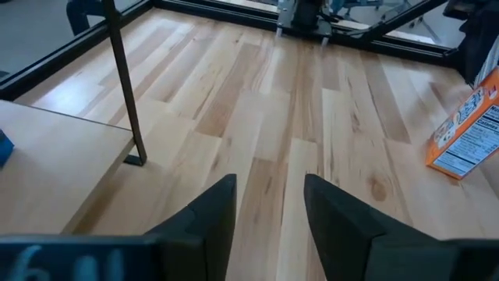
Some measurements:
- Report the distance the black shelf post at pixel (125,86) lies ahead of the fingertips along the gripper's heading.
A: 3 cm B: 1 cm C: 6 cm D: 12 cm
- D
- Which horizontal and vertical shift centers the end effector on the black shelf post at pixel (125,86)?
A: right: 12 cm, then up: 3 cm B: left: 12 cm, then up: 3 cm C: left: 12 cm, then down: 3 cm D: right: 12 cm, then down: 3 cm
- B
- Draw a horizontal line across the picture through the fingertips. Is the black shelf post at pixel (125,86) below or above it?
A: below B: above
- B
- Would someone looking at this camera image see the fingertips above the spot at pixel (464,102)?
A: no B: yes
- A
